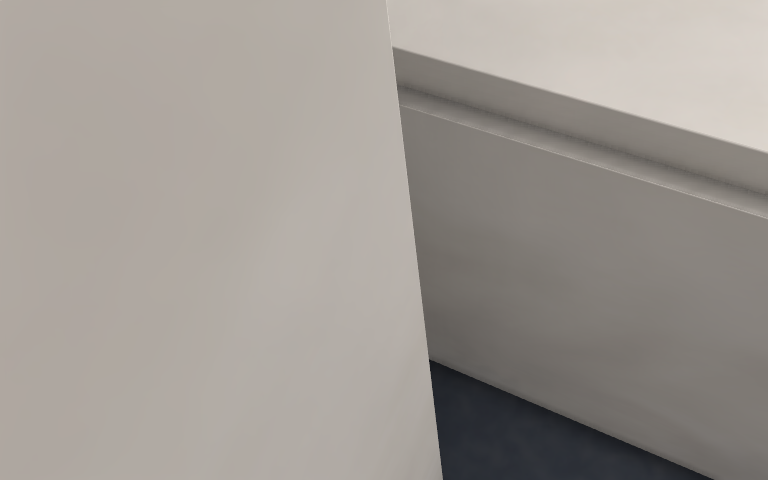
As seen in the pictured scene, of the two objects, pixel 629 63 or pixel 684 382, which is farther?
pixel 684 382

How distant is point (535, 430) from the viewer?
1.247 m

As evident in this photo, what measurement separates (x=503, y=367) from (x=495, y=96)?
0.716 meters

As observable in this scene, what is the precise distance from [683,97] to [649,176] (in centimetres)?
6.7

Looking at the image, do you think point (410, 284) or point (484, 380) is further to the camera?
point (484, 380)

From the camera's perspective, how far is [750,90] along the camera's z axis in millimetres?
487

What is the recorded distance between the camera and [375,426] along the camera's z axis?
276mm

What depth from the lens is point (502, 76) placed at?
51.7 cm

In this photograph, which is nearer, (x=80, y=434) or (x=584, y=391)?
(x=80, y=434)

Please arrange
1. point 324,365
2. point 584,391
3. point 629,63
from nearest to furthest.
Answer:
point 324,365 → point 629,63 → point 584,391

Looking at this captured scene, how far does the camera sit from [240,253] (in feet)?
0.346

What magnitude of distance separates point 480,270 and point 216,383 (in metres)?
0.721

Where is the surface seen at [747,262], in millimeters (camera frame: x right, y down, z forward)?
(321, 20, 552)

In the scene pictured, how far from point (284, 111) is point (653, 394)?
962mm

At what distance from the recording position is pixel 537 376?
110.4 cm

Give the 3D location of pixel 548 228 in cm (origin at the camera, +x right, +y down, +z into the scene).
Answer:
(17.1, -1.2, 65.1)

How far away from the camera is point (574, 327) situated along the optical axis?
845 millimetres

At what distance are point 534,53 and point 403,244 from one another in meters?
0.373

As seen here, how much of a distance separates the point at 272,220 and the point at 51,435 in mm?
50

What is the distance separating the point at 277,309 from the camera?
129mm

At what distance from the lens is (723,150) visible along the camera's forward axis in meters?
0.478

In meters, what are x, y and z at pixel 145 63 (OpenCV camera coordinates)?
(-0.027, -0.020, 0.070)

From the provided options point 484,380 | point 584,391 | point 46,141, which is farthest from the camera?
point 484,380
